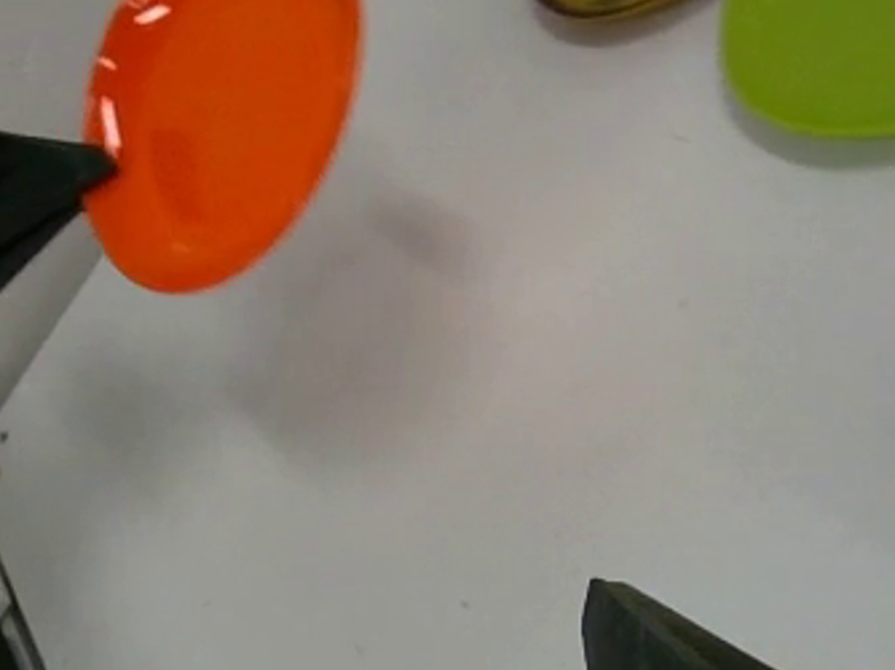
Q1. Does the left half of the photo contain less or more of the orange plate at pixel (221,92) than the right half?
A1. more

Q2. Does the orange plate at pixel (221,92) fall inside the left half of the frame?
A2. yes

